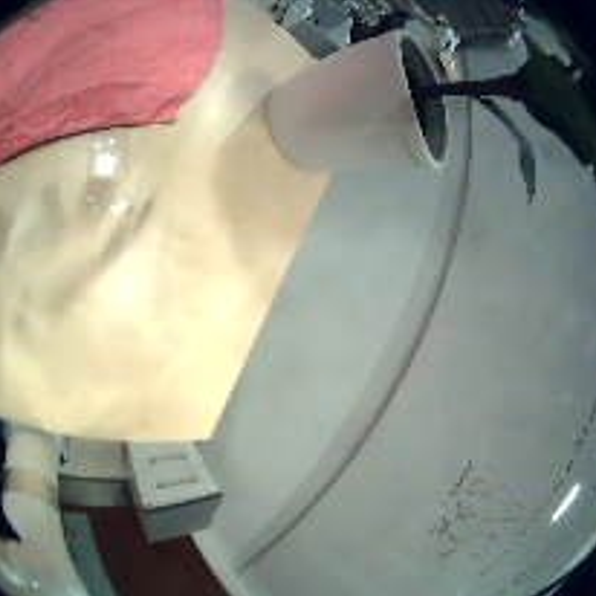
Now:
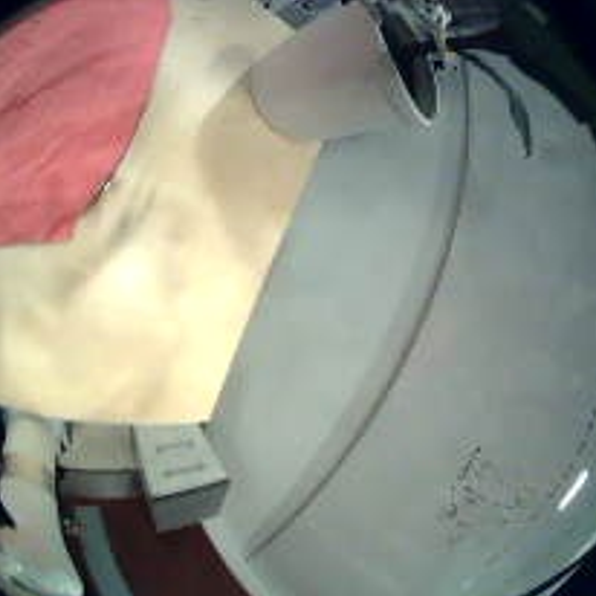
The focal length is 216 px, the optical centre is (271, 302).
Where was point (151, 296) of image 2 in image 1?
[161, 317]
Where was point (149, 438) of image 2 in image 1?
[143, 451]
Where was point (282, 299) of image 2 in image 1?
[280, 316]
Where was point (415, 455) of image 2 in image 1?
[408, 473]
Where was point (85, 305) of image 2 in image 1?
[94, 322]
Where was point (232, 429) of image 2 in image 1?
[227, 444]
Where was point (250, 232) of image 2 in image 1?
[259, 257]
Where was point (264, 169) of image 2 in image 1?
[275, 195]
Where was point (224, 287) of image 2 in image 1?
[231, 310]
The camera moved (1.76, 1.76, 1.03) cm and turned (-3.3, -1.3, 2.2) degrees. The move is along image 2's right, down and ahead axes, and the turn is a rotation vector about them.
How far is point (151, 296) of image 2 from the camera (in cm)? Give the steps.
In image 1: (161, 317)
Lens distortion: too large to triangulate
Depth by eye ~ 27.0 cm
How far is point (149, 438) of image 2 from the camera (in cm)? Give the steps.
In image 1: (143, 451)
Lens distortion: too large to triangulate
Depth by eye ~ 92.9 cm
